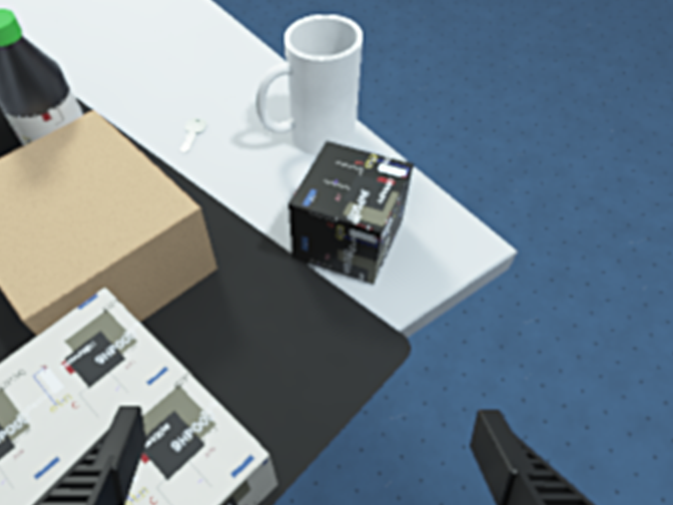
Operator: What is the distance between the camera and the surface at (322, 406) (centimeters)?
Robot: 38.6
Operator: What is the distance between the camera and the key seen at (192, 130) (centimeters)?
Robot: 57.1
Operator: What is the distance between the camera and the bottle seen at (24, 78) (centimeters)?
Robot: 41.7
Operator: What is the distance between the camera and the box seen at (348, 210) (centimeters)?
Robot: 41.1
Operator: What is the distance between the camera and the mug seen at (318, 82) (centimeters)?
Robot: 48.7
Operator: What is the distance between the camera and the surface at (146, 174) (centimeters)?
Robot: 41.9
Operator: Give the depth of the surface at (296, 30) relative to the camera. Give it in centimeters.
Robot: 50.5
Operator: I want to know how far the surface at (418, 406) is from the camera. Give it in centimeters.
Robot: 104.3
